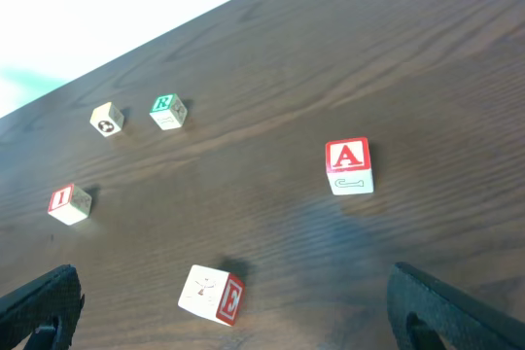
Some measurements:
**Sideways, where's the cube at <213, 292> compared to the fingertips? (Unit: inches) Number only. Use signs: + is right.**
-0.4

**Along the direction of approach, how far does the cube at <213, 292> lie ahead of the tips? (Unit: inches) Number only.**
3.3

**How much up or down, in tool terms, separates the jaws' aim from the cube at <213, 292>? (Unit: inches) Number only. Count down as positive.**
3.4

